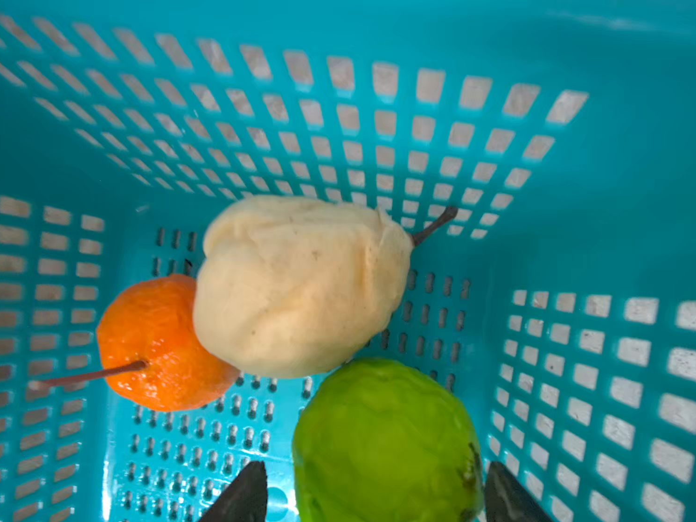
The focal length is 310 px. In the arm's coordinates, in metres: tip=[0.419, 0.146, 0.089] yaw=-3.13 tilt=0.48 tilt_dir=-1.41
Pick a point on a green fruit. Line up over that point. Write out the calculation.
Green fruit: at (385, 460)
Spot straight below the gripper: (374, 476)
Offset right in the image ≈ 0.004 m
Offset up in the image ≈ 0.007 m
Image right, in the arm's axes = (cos(yaw), sin(yaw)) = (cos(-3.13), sin(-3.13)) = (-1.000, -0.012)
Image up, in the arm's axes = (-sin(yaw), cos(yaw)) = (0.012, -1.000)
Move = offset right · image right + offset up · image up = 0.004 · (-1.000, -0.012) + 0.007 · (0.012, -1.000) = (-0.004, -0.007) m
New position = tip + move = (0.419, 0.146) + (-0.004, -0.007) = (0.415, 0.139) m
Length of the move = √((-0.004)² + (-0.007)²) = 0.008 m
Already lined up (within 0.02 m)? 0.008 < 0.02, so yes
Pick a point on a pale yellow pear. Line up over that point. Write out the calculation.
Pale yellow pear: at (294, 290)
Spot straight below the gripper: (374, 476)
Offset right in the image ≈ -0.024 m
Offset up in the image ≈ 0.052 m
Image right, in the arm's axes = (cos(yaw), sin(yaw)) = (cos(-3.13), sin(-3.13)) = (-1.000, -0.012)
Image up, in the arm's axes = (-sin(yaw), cos(yaw)) = (0.012, -1.000)
Move = offset right · image right + offset up · image up = -0.024 · (-1.000, -0.012) + 0.052 · (0.012, -1.000) = (0.025, -0.052) m
New position = tip + move = (0.419, 0.146) + (0.025, -0.052) = (0.444, 0.094) m
Length of the move = √(0.025² + (-0.052)²) = 0.058 m
Already lined up (within 0.02 m)? 0.058 ≥ 0.02, so no
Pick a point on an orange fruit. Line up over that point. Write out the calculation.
Orange fruit: at (163, 344)
Spot straight below the gripper: (374, 476)
Offset right in the image ≈ -0.085 m
Offset up in the image ≈ 0.035 m
Image right, in the arm's axes = (cos(yaw), sin(yaw)) = (cos(-3.13), sin(-3.13)) = (-1.000, -0.012)
Image up, in the arm's axes = (-sin(yaw), cos(yaw)) = (0.012, -1.000)
Move = offset right · image right + offset up · image up = -0.085 · (-1.000, -0.012) + 0.035 · (0.012, -1.000) = (0.085, -0.034) m
New position = tip + move = (0.419, 0.146) + (0.085, -0.034) = (0.504, 0.112) m
Length of the move = √(0.085² + (-0.034)²) = 0.092 m
Already lined up (within 0.02 m)? 0.092 ≥ 0.02, so no
